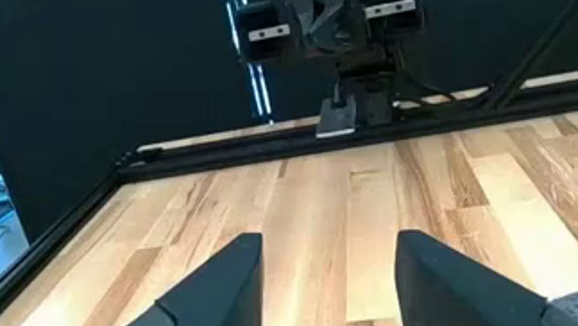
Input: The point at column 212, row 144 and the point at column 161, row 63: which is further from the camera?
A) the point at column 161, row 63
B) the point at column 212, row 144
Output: A)
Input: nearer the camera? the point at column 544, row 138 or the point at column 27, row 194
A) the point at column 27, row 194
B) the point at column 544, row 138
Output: B)
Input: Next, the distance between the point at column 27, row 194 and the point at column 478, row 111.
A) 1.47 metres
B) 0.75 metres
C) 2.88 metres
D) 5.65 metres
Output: A)
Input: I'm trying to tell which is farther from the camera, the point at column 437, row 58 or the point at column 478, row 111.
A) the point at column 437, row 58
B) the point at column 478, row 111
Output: A)
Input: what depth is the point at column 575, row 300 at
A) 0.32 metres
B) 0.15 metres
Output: A)
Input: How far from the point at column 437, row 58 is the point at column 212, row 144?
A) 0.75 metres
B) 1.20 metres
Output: A)
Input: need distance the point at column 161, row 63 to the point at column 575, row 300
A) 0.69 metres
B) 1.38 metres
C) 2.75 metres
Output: B)
